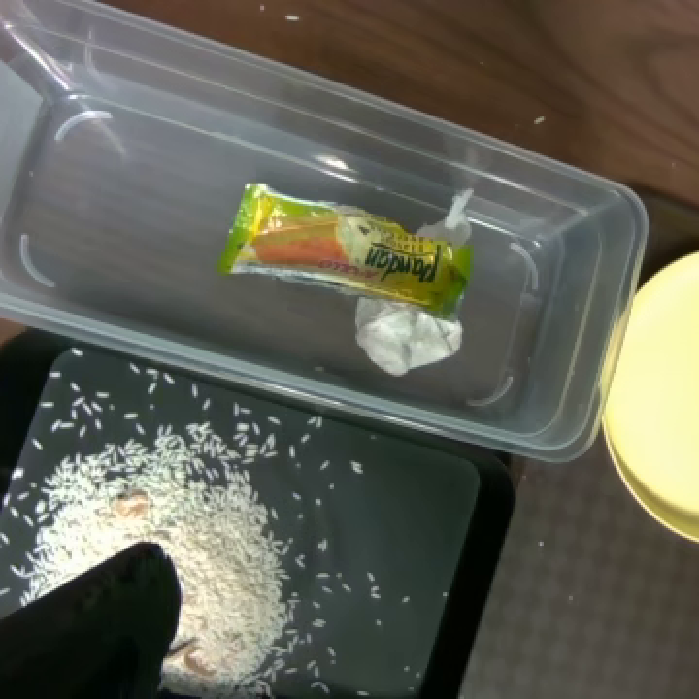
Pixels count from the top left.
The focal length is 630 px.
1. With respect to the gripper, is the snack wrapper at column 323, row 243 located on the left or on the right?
Left, that's it.
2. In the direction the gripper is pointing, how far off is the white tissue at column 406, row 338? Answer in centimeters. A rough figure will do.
24 centimeters ahead.
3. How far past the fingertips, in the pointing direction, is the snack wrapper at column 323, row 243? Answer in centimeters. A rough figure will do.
The snack wrapper at column 323, row 243 is 26 centimeters ahead.
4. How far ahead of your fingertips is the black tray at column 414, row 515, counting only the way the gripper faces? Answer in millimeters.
222 millimeters forward.
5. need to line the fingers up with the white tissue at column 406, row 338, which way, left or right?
Looks like left.
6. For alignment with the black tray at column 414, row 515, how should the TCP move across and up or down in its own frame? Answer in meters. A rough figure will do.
To line the gripper up with the black tray at column 414, row 515 in its own frame, it should move 0.02 meters to the left and 0.18 meters down.
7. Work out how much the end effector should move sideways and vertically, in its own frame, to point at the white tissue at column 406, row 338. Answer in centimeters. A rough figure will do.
To line the gripper up with the white tissue at column 406, row 338 in its own frame, it should move 2 centimeters to the left and 7 centimeters down.
